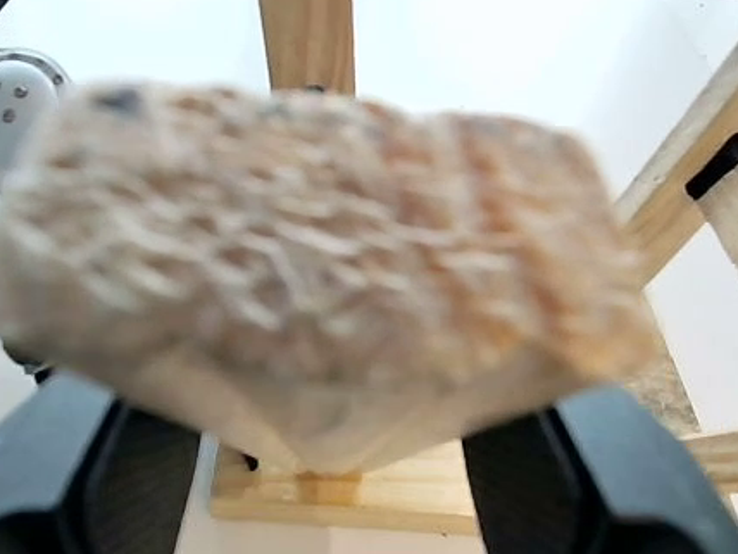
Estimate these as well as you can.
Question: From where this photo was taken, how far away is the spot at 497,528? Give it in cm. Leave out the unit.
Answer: 8.2

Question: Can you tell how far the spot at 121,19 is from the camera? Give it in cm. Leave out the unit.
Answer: 44.9

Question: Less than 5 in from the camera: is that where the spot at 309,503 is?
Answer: no

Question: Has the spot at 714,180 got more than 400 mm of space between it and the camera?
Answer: no

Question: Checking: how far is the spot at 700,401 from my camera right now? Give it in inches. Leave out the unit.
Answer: 11.7

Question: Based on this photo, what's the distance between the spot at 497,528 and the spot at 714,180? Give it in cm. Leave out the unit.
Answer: 15.1

